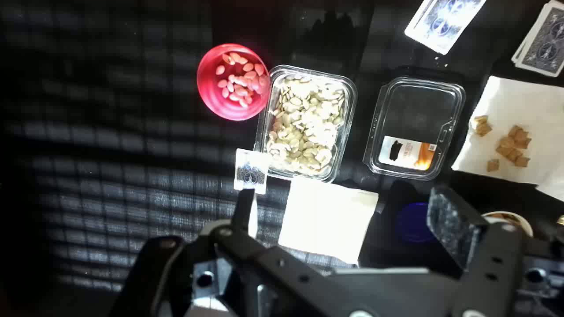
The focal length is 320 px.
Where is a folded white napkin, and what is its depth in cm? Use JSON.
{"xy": [328, 219], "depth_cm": 65.5}
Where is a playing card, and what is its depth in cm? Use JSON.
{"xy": [251, 171], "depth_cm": 63.6}
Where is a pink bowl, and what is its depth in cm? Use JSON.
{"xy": [213, 97], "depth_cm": 56.4}
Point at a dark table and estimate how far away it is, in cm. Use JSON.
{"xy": [110, 131], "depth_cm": 64.3}
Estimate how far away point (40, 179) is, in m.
0.72
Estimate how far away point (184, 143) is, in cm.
63.2
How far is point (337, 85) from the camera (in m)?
0.50
